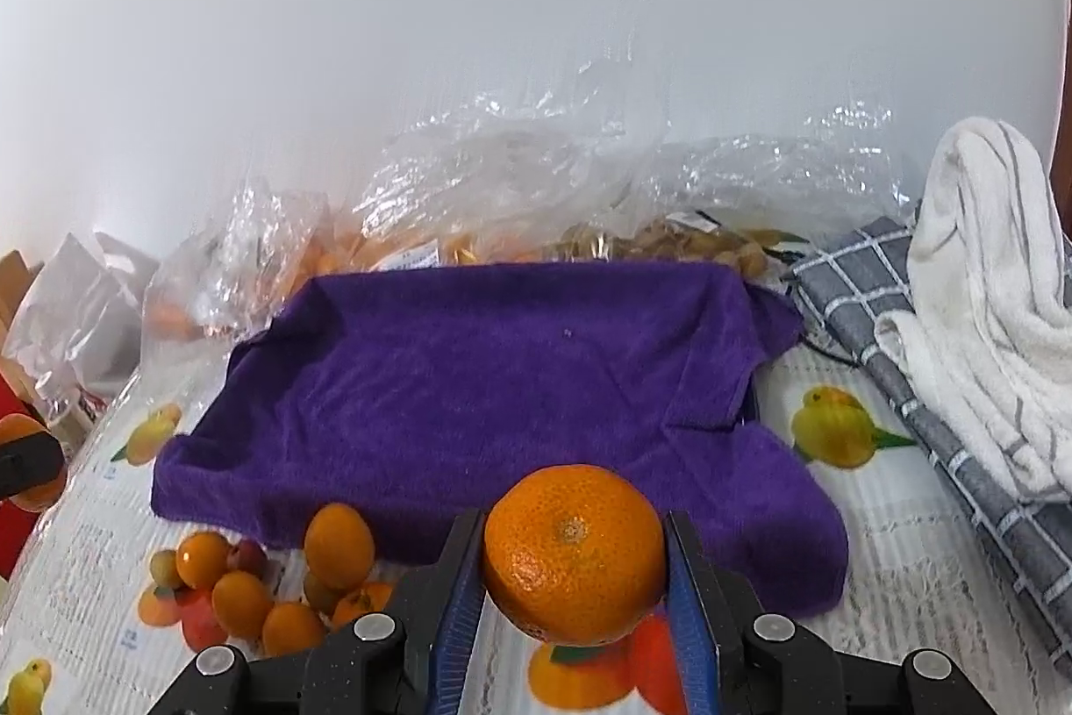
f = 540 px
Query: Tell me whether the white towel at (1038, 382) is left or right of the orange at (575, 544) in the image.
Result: right
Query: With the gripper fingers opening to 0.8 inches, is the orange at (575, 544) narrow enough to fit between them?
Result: no
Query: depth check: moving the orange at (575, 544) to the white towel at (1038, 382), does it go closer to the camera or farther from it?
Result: farther
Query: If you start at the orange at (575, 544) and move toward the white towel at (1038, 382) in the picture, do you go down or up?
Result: up
